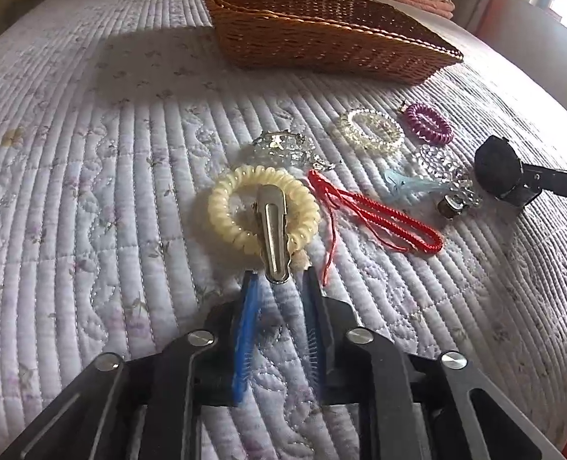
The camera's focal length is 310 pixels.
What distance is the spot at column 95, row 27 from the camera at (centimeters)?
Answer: 27.8 cm
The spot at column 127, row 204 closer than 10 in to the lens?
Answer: yes
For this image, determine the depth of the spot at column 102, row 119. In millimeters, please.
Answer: 178 mm
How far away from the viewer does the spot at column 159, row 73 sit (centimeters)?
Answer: 22.6 cm
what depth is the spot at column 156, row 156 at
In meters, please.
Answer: 0.168 m
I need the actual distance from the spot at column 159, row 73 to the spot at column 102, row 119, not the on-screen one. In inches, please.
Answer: 3.1 in
